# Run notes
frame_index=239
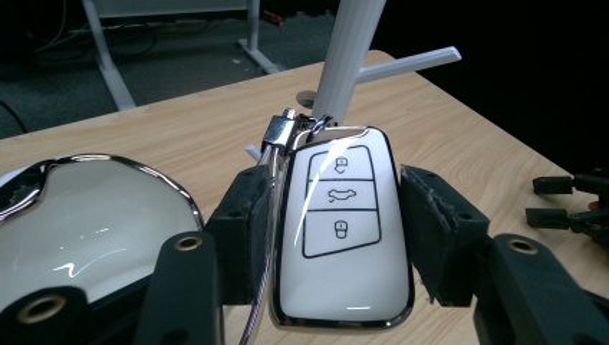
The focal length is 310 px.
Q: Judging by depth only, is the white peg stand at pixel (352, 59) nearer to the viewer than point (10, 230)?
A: yes
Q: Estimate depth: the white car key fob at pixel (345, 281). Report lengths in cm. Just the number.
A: 8.3
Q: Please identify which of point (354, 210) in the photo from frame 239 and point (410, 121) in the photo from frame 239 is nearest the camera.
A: point (354, 210) in the photo from frame 239
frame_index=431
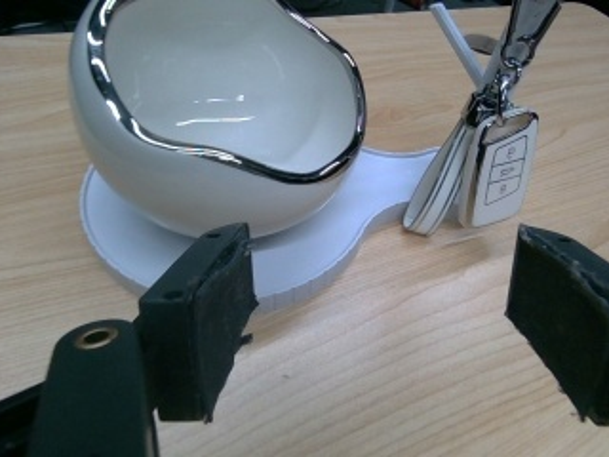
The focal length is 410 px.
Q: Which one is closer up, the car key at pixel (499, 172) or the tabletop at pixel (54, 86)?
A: car key
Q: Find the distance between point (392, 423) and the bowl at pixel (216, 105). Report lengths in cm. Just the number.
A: 19.6
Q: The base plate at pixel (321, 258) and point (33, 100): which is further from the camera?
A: point (33, 100)
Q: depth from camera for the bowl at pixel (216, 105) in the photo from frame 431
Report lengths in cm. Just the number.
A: 24.8
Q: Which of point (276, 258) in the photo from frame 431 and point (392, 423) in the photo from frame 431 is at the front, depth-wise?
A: point (392, 423) in the photo from frame 431
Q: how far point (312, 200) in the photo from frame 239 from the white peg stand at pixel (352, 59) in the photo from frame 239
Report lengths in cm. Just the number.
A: 8.8
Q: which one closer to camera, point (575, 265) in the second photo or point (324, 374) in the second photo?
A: point (575, 265) in the second photo
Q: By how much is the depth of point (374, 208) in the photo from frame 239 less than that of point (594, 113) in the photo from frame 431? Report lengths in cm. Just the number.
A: 27.4
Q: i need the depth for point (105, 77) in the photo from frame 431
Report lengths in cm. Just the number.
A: 16.0
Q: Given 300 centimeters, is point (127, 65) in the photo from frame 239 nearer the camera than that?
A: yes
